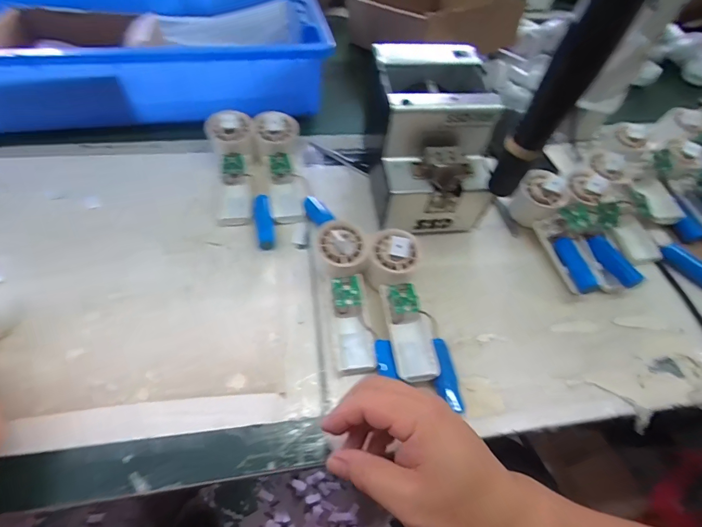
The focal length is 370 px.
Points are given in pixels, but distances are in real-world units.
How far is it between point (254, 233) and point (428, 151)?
8.85 inches

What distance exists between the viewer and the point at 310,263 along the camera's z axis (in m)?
0.436

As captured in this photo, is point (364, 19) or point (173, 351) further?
point (364, 19)

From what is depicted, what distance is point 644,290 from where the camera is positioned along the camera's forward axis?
1.414 feet

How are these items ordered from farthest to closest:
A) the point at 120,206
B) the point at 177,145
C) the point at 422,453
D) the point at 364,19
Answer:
the point at 364,19, the point at 177,145, the point at 120,206, the point at 422,453

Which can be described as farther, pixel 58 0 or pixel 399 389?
pixel 58 0

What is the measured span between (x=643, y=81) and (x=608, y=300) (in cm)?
58.1

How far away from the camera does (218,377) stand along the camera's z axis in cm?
36.2

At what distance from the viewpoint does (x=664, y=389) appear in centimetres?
37.8

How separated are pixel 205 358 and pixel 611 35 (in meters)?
0.435

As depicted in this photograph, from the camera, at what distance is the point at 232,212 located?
46.1 centimetres

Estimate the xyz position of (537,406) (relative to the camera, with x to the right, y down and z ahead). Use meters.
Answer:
(0.183, 0.140, 0.359)

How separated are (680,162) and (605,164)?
110 mm

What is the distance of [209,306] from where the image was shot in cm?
40.4

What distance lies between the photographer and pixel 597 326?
411mm

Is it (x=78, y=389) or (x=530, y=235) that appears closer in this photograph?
(x=78, y=389)

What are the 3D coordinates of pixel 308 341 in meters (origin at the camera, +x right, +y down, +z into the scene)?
(-0.045, 0.082, 0.384)

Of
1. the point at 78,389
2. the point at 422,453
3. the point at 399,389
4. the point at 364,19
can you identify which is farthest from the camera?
the point at 364,19

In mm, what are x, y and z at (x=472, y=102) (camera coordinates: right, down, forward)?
(126, -167, 382)

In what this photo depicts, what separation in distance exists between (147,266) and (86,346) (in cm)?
10.1

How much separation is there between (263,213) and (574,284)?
0.378 metres

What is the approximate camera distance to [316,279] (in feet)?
1.399

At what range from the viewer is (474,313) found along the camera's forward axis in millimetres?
417
